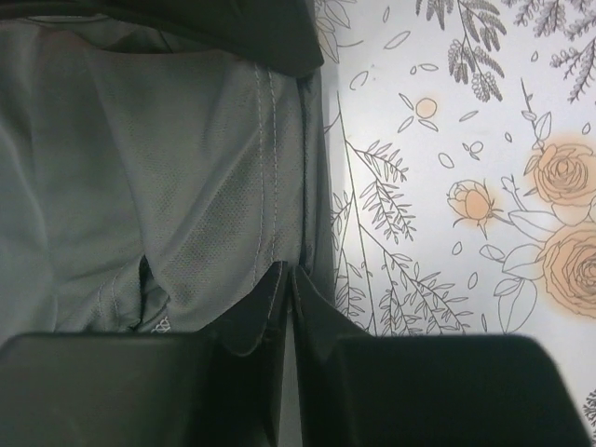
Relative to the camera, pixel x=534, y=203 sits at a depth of 16 cm.
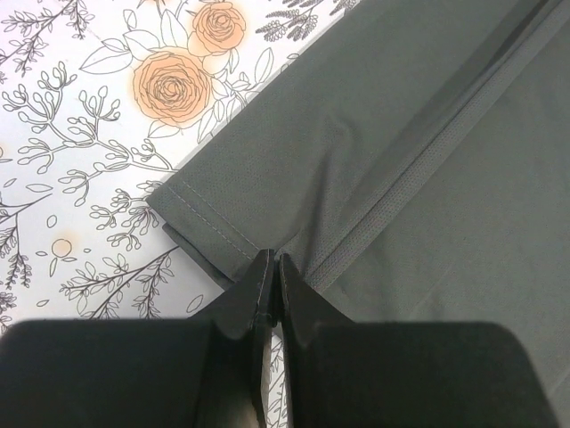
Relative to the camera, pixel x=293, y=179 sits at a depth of 18 cm.
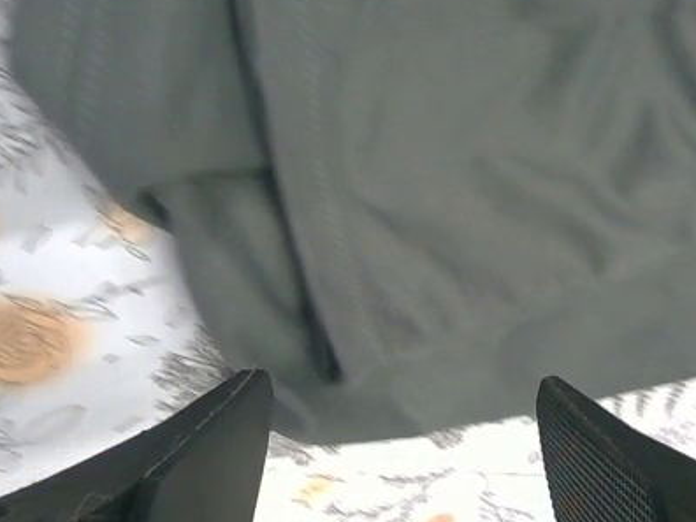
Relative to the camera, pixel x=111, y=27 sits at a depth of 18 cm.
